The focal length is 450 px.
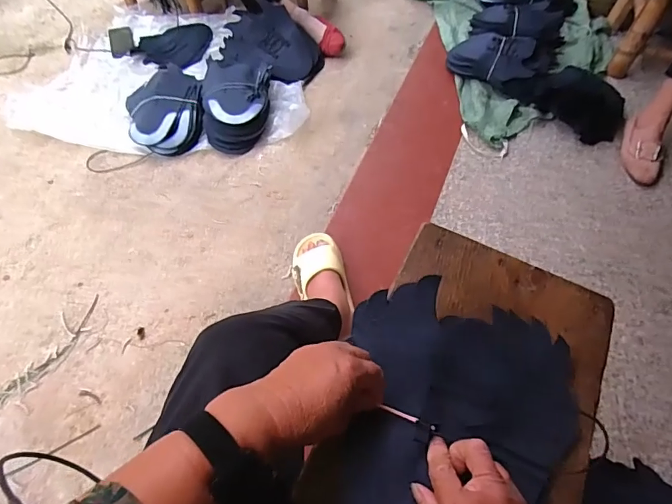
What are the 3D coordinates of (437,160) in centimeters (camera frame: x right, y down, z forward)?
(26.8, -24.1, 118.0)

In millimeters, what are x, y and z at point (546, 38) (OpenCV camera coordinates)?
(613, -622, 1307)

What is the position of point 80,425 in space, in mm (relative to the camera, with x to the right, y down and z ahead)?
(-468, 318, 820)

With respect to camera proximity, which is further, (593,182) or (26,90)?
(26,90)

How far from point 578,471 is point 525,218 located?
31.09 inches

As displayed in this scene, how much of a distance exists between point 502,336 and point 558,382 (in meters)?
0.06

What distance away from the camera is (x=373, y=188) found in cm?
111.4

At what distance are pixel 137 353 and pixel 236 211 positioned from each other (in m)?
0.39

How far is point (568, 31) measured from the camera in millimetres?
1461

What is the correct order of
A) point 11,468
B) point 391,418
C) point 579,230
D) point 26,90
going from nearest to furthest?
point 391,418, point 11,468, point 579,230, point 26,90

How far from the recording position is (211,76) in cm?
123.7

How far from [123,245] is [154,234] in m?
0.07

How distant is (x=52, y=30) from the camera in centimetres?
146.3

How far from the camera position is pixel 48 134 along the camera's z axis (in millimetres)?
1222

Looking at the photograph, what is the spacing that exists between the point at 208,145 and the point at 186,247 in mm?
319

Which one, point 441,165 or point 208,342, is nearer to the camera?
point 208,342

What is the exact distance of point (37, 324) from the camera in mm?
933

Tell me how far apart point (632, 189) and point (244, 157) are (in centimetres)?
101.7

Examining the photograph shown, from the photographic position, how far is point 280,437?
0.32 meters

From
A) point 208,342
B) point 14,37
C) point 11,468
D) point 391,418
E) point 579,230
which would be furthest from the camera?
point 14,37

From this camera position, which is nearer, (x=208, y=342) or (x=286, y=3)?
(x=208, y=342)

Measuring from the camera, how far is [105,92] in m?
1.30

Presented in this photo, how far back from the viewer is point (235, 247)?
1035 mm
